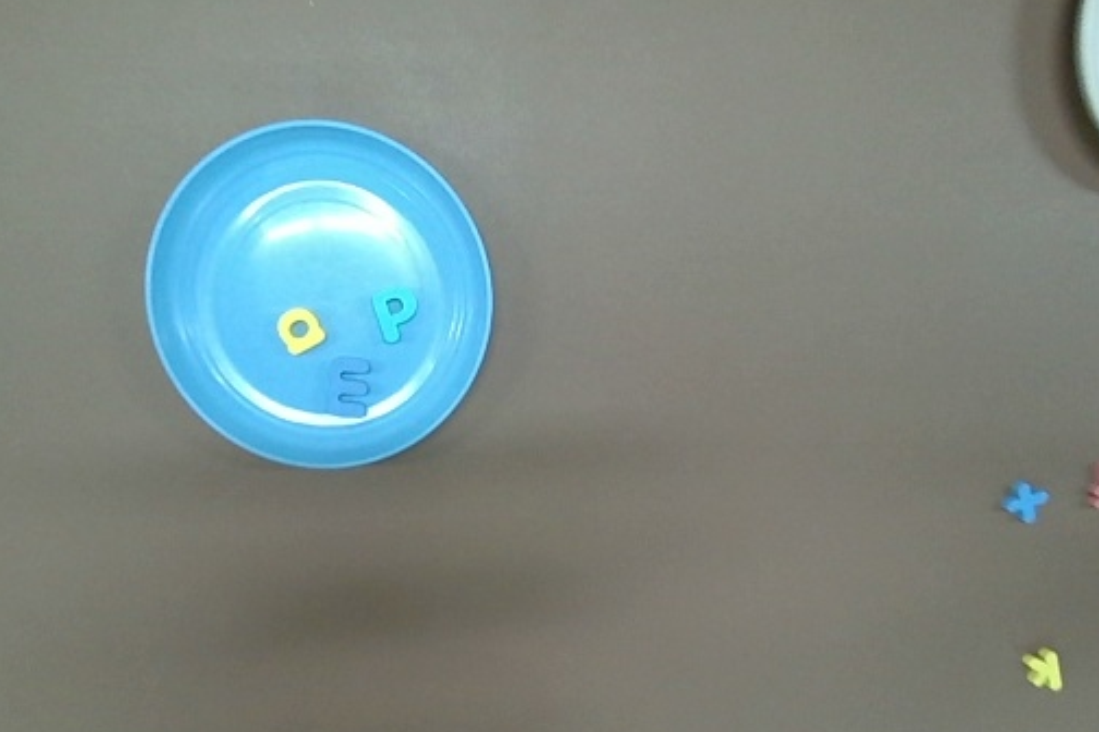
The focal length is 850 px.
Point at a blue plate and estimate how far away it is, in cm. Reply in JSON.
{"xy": [319, 277], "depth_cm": 50.1}
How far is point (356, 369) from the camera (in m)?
0.51
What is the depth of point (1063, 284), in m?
0.56
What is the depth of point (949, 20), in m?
0.51
